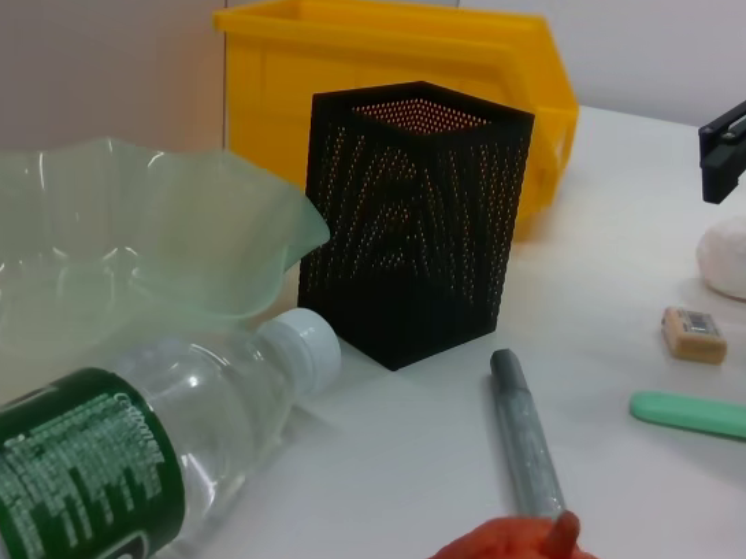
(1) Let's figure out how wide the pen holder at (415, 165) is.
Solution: about 0.089 m
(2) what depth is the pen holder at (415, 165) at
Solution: about 0.330 m
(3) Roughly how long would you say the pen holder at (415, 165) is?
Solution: about 0.139 m
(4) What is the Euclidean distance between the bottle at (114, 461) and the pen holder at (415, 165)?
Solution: about 0.171 m
